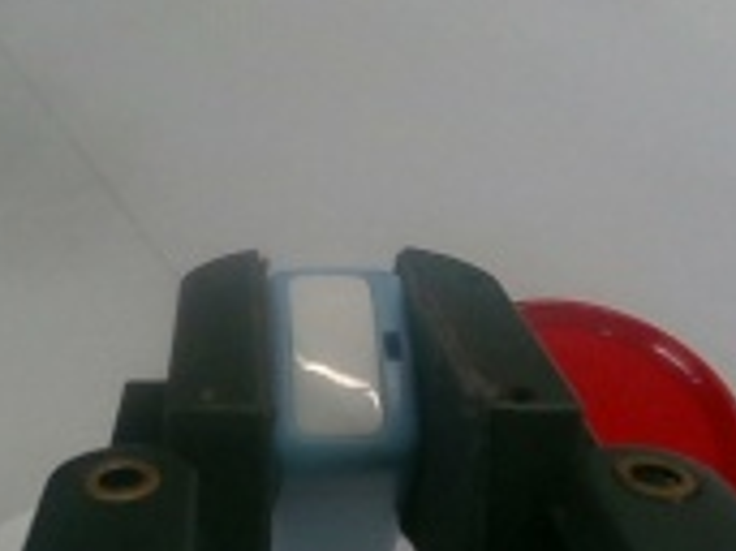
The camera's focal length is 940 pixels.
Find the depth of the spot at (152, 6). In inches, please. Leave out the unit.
14.5
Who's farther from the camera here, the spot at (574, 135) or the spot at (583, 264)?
spot at (574, 135)
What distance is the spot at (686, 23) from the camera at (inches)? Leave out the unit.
14.4
